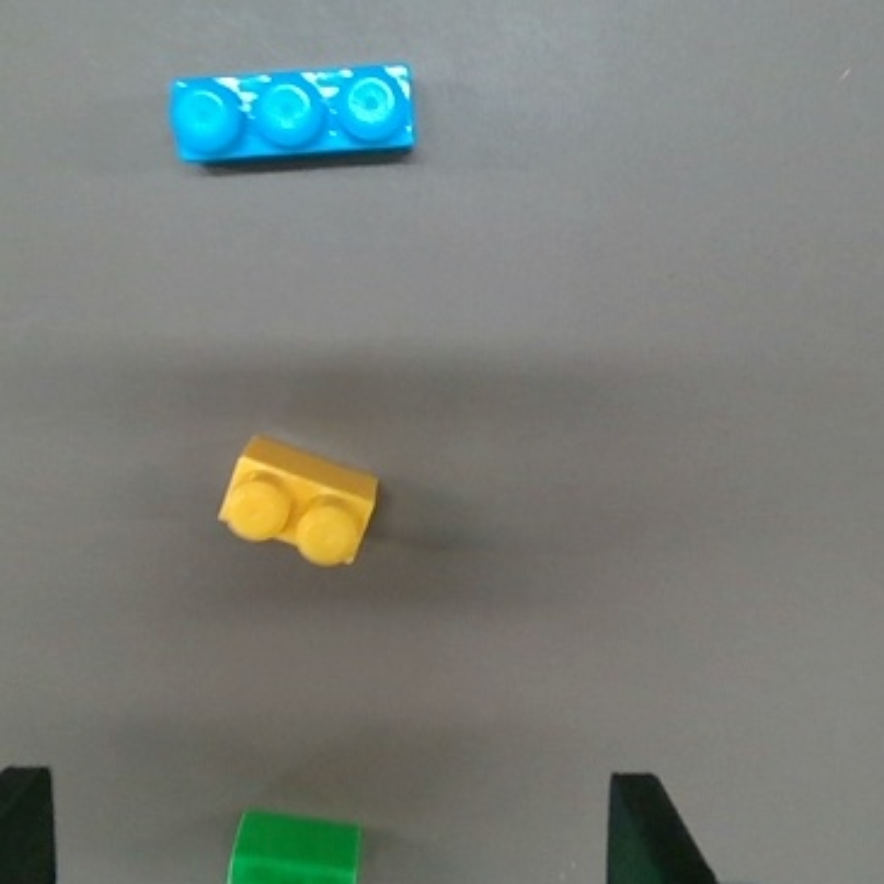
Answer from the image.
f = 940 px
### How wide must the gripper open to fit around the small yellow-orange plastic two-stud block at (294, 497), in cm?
4.2 centimeters

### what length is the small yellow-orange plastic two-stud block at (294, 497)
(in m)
0.063 meters

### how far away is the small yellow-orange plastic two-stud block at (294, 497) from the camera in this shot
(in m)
0.412 meters

